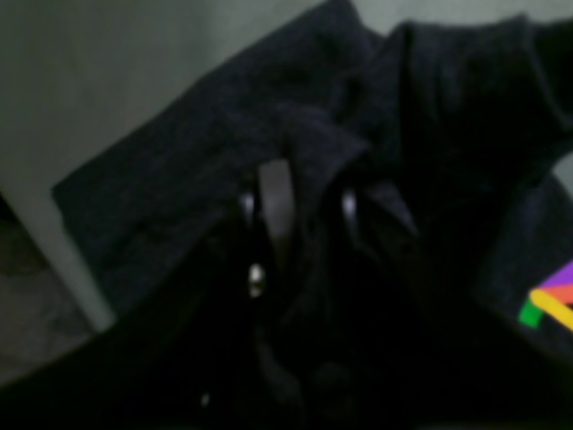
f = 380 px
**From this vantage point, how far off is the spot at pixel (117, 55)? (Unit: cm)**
20.6

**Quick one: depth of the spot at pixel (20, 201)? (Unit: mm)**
212

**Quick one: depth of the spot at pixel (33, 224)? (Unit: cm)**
20.9

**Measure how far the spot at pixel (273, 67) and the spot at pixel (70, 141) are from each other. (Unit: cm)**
12.0

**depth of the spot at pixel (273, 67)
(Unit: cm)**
16.7

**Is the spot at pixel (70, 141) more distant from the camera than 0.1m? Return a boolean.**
True

